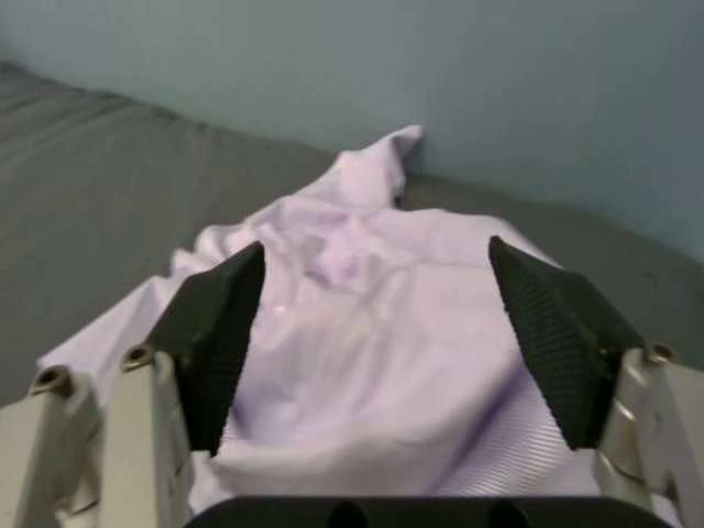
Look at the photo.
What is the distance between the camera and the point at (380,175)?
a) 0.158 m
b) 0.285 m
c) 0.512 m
c) 0.512 m
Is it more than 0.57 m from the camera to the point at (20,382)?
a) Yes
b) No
b) No
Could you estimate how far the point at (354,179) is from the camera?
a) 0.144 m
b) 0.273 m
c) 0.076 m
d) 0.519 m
d) 0.519 m
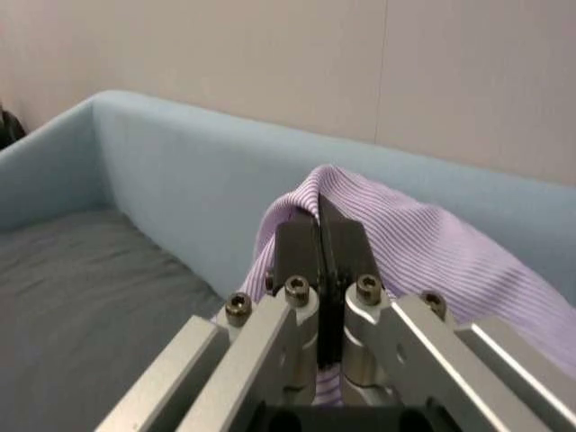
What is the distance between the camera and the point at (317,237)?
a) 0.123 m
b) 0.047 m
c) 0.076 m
a) 0.123 m
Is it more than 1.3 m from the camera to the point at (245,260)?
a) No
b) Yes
a) No
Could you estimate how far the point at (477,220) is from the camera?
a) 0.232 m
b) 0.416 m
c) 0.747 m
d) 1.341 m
b) 0.416 m
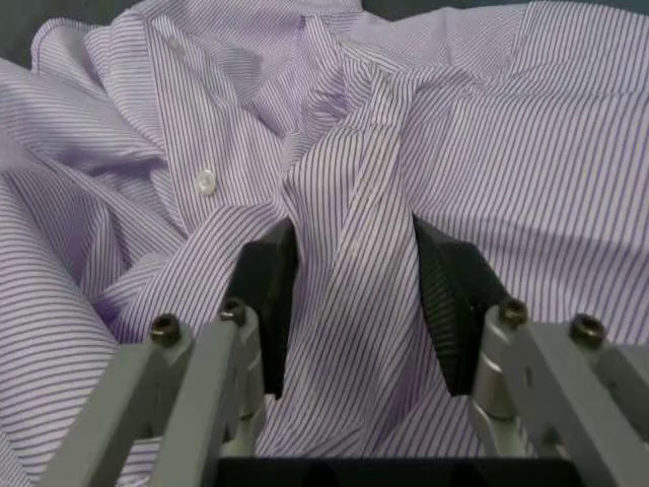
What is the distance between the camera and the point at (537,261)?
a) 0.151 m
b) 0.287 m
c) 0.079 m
a) 0.151 m
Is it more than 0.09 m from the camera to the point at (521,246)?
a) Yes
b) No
a) Yes
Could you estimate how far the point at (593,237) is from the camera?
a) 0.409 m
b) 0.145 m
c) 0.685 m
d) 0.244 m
b) 0.145 m
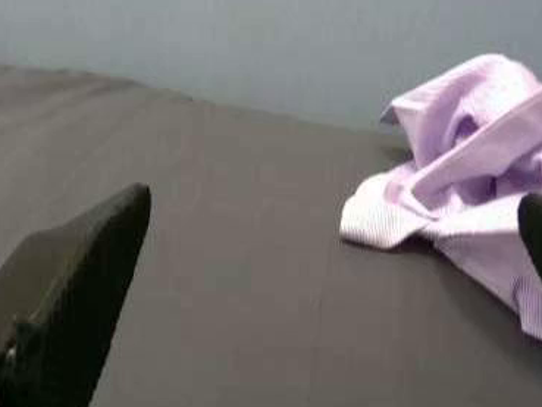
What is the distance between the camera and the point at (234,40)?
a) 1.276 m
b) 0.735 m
b) 0.735 m
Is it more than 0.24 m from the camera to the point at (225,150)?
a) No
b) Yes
b) Yes
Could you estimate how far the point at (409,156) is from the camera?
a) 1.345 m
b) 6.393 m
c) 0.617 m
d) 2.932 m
c) 0.617 m
